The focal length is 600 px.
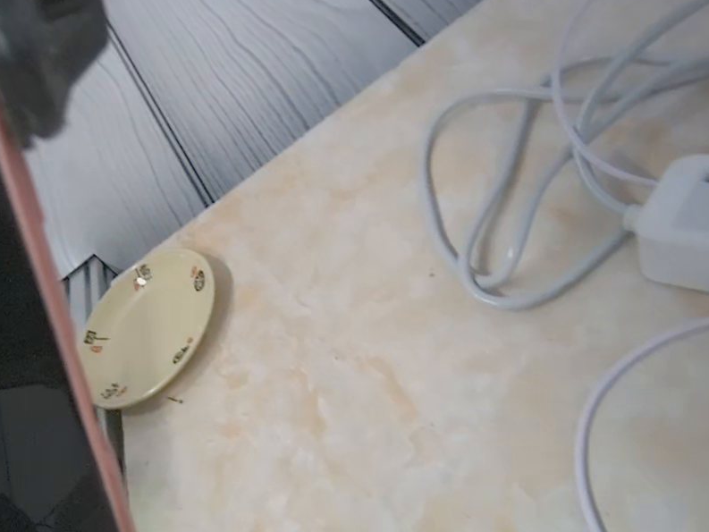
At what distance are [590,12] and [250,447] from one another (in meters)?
0.35

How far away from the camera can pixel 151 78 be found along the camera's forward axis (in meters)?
0.53

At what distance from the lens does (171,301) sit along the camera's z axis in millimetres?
485

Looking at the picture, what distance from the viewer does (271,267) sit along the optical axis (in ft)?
1.52

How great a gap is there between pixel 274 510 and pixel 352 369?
0.09 meters

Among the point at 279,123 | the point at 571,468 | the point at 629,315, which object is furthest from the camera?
the point at 279,123

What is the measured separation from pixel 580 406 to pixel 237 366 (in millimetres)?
204

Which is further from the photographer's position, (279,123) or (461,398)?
(279,123)

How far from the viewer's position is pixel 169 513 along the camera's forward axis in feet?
1.22

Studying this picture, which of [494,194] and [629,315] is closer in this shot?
[629,315]

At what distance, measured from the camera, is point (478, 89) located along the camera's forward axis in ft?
1.56

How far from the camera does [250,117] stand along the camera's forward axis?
0.57 meters

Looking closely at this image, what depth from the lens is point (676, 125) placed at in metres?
0.40

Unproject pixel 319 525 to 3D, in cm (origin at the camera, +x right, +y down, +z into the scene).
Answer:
(-2.0, 13.1, 33.2)

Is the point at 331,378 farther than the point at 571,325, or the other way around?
the point at 331,378

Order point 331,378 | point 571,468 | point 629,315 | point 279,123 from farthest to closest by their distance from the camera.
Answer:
point 279,123
point 331,378
point 629,315
point 571,468

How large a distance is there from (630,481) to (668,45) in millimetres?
249

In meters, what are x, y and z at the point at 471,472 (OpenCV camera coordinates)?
(0.052, 0.094, 0.321)

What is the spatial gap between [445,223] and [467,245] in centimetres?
3.2

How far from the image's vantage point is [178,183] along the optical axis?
0.58 meters

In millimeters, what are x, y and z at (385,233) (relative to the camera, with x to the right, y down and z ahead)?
(16, -19, 435)

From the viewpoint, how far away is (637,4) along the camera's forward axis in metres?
0.46

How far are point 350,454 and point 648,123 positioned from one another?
237mm
